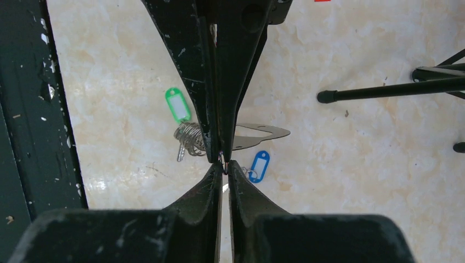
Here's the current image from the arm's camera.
Spin the picture a full turn in its own plane. Which side of the green-tagged key @ <173, 95> is the blue-tagged key @ <262, 157> on then, right or left?
Right.
Which side of the green-tagged key @ <173, 95>, left or right, should a spoon go if it must sit between the green-tagged key @ <173, 95> and the blue-tagged key @ <262, 157> in the picture?
Right.
